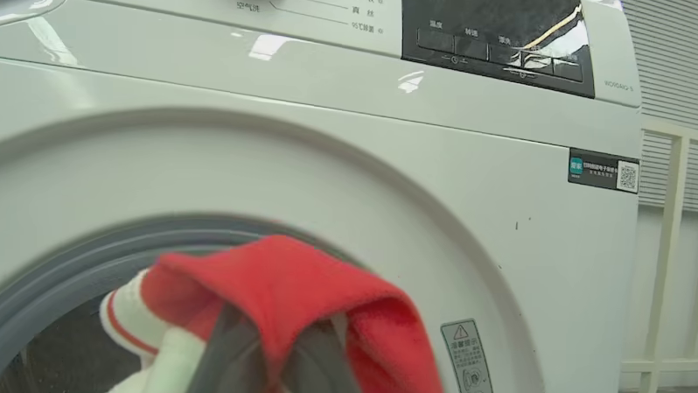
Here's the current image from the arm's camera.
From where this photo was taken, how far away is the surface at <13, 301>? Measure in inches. 7
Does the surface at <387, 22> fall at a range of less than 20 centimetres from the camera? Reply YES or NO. NO
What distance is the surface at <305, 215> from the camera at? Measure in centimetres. 24
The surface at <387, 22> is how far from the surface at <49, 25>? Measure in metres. 0.18
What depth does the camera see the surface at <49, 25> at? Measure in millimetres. 179
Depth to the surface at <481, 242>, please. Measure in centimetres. 27
